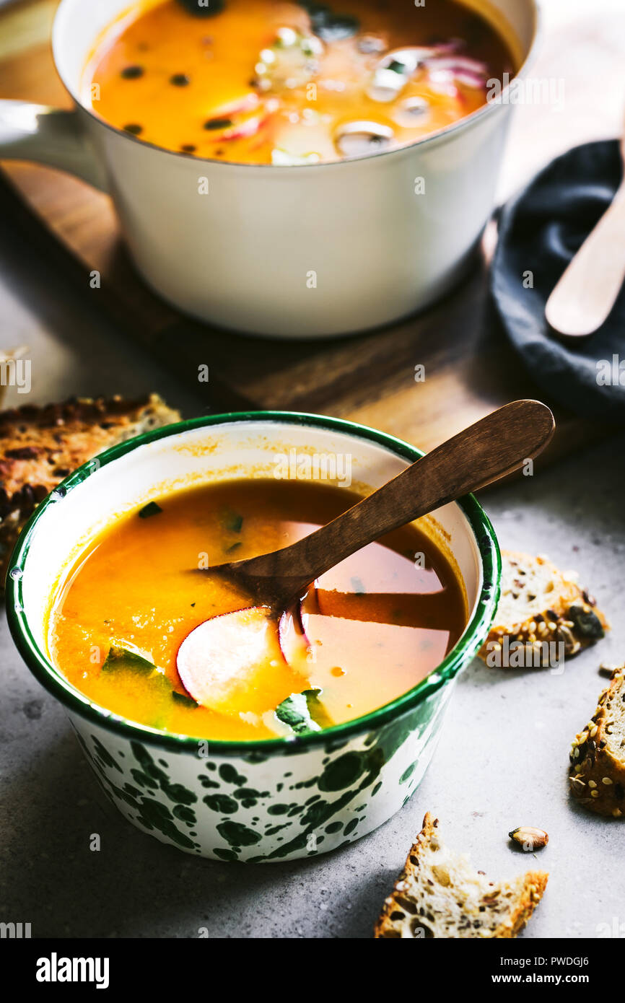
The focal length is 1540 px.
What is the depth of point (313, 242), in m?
0.494
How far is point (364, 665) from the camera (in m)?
0.398
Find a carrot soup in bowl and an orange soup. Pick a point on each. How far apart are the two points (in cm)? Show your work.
Carrot soup in bowl: pixel (316, 669), depth ~ 39.7 cm
Orange soup: pixel (180, 596), depth ~ 41.4 cm
Gap in the image plane ~ 4.1 cm
Depth gap = 41.4 - 39.7 = 1.7 cm
Straight-line distance = sqrt(gap in the image plane**2 + depth gap**2) = sqrt(4.1**2 + 1.7**2) = 4.4 cm
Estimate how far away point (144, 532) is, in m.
0.433
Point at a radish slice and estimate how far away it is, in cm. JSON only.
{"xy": [228, 655], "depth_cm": 39.8}
